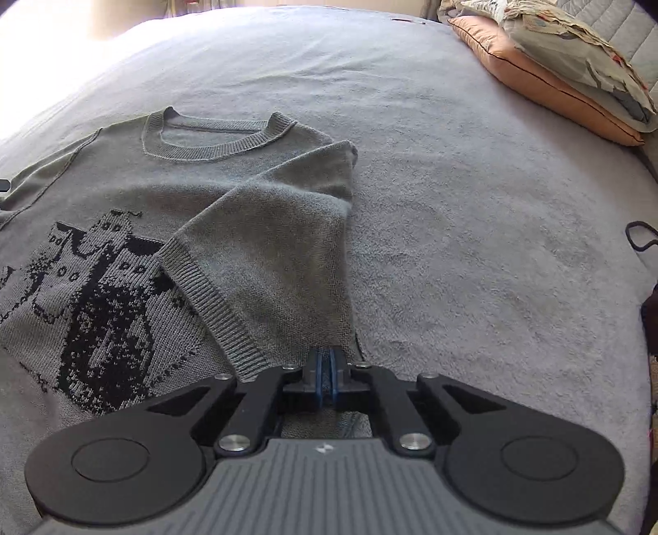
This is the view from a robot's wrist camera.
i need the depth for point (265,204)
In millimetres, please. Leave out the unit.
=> 180
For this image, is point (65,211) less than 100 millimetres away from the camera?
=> no
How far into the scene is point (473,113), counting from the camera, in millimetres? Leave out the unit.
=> 350
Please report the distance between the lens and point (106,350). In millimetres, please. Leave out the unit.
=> 161
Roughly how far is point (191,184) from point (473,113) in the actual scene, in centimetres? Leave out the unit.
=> 37.7
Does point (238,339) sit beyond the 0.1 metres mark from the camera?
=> yes
